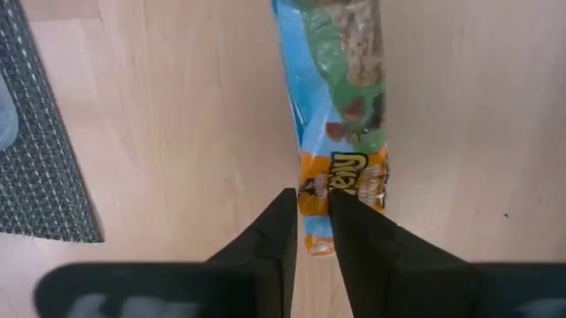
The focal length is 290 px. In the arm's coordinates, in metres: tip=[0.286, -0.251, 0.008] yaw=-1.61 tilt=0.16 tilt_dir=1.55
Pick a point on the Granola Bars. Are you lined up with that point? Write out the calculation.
Granola Bars: pixel (340, 105)
Where the gripper would land: (310, 206)
Error right in the picture ≈ 0.008 m
Error up in the picture ≈ 0.039 m
Picture right, in the arm's axes = (cos(yaw), sin(yaw)) = (cos(-1.61), sin(-1.61)) = (-0.039, -0.999)
Picture up, in the arm's axes = (-sin(yaw), cos(yaw)) = (0.999, -0.039)
Move = error right · picture right + error up · picture up = 0.008 · (-0.039, -0.999) + 0.039 · (0.999, -0.039) = (0.039, -0.010) m
New position = tip + move = (0.286, -0.251) + (0.039, -0.010) = (0.325, -0.261) m
Distance to move = √(0.039² + (-0.010)²) = 0.040 m
Lined up (within 0.02 m)? 0.040 ≥ 0.02, so no
